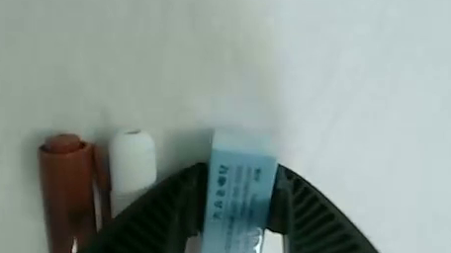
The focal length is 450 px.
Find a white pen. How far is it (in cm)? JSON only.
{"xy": [131, 162], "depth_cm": 13.0}
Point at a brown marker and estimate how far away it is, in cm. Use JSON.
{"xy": [64, 197], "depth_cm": 13.2}
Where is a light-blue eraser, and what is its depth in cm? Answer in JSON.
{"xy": [240, 231], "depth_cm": 12.8}
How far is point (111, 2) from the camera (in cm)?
12.4
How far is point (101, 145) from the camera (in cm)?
13.7
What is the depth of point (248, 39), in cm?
13.3
